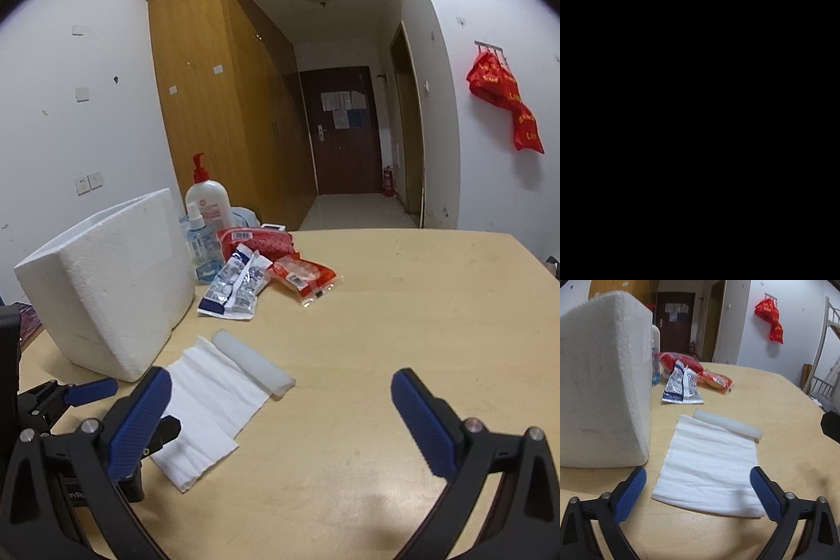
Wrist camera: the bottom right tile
What depth would a depth sensor at the camera report for the spot at (707, 502), in centimetres?

10.8 centimetres

Estimate depth: the wooden table near (783, 408). Give it in centimetres.

27.9 centimetres

What's the camera's distance to the white roll near (729, 424), in centimetres?

19.4 centimetres

Give me the range from the camera to the spot at (682, 423). Give it in centimetres.

19.5 centimetres

